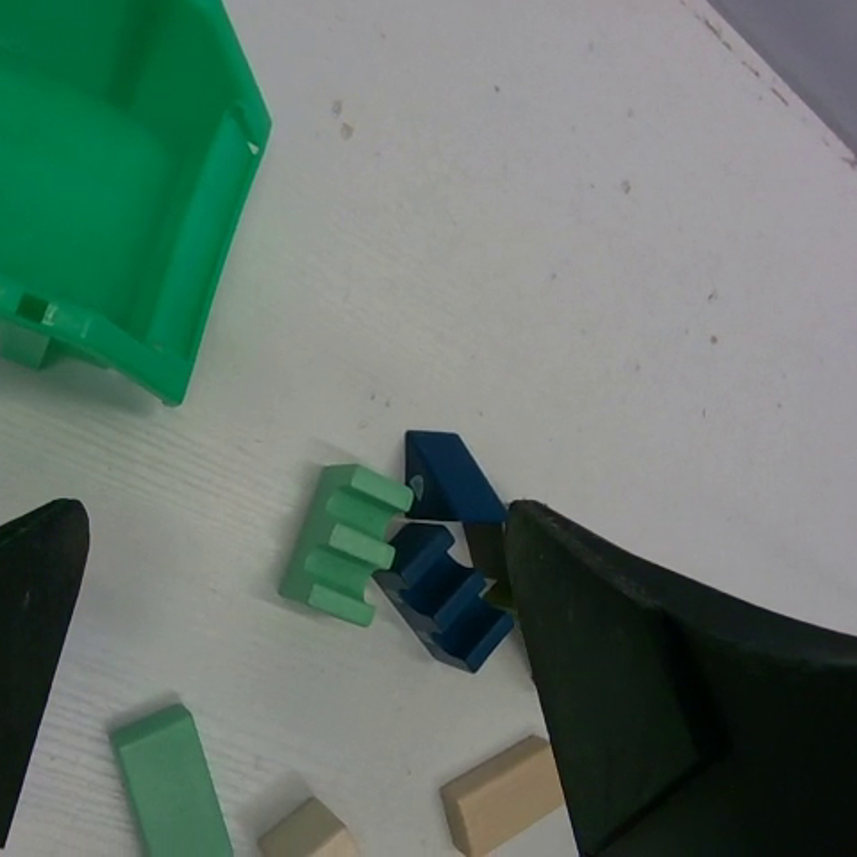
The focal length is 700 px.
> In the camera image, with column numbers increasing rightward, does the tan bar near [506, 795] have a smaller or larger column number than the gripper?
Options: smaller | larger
larger
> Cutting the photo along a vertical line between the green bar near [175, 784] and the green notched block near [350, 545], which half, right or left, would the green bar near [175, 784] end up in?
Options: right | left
left
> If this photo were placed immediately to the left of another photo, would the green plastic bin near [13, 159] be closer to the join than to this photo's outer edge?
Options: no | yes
no
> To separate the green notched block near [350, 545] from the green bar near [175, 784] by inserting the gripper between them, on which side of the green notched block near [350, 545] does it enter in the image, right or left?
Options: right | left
left
